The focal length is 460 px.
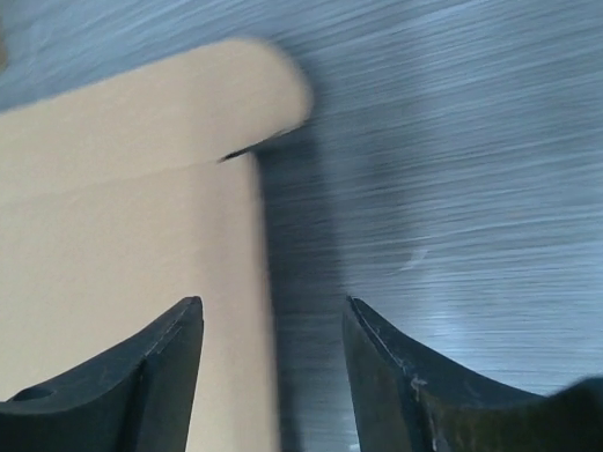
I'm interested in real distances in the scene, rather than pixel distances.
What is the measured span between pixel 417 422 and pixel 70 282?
26.9cm

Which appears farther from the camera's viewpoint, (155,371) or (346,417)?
(346,417)

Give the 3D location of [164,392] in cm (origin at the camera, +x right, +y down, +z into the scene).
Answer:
(-3.0, 3.6, 9.5)

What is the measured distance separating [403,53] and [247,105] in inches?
3.12

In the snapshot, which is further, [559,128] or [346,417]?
[346,417]

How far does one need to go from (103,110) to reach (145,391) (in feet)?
0.751

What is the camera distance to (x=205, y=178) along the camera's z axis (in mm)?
252

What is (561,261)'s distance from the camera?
19.8 cm

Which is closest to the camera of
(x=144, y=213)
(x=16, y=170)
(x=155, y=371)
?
(x=155, y=371)

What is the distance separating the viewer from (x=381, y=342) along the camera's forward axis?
0.101m

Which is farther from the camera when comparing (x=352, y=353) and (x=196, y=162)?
(x=196, y=162)

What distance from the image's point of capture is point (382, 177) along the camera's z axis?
0.221m

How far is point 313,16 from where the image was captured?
0.222 m

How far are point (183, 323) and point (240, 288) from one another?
0.134 meters

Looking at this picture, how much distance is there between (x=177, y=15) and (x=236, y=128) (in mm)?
72

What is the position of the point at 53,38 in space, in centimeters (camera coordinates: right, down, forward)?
(-15.6, -11.8, 28.2)

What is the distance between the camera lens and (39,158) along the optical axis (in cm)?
28.8

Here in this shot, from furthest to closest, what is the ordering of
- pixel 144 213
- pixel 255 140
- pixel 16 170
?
pixel 16 170, pixel 144 213, pixel 255 140

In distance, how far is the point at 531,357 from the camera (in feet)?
0.682

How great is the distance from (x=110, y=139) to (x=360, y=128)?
150mm

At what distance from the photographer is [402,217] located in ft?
0.723

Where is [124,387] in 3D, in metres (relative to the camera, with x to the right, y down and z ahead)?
(-0.030, 0.028, 0.075)

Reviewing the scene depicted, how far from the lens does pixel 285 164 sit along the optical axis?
23.8 centimetres
